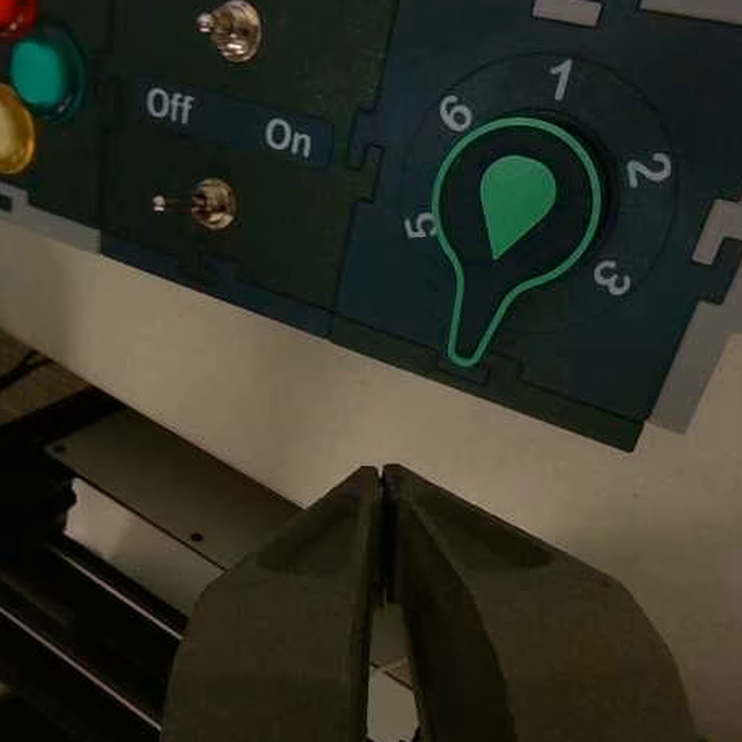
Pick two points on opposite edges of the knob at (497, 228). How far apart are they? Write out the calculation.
Actual size ≈ 3.9 cm
Opposite edges: (439, 170), (550, 281)
Size in the image = √((550 − 439)² + (281 − 170)²) = 157 px
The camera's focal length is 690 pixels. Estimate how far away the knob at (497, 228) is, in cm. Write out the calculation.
Depth = focal length × actual size ÷ size in the image = 690 × 3.9 ÷ 157 = 17.1 cm
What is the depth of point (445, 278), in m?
0.203
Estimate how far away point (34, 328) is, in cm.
41.4
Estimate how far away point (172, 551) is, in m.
0.534
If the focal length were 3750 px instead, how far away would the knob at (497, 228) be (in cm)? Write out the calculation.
Depth = focal length × actual size ÷ size in the image = 3750 × 3.9 ÷ 157 = 93.2 cm
